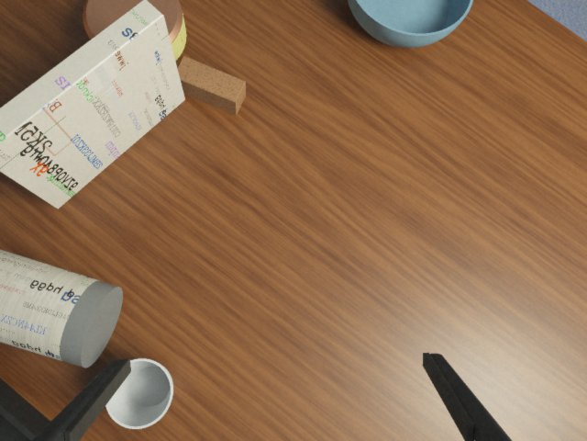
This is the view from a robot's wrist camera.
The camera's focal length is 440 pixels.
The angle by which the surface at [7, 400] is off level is 90°.
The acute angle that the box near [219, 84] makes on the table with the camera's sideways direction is 21°.
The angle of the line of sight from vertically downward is 16°.
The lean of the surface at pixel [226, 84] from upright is 90°.
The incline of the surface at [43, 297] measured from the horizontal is 17°.
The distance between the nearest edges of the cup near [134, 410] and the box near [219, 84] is 22.0 cm.
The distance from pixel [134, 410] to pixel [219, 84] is 27.1 cm.
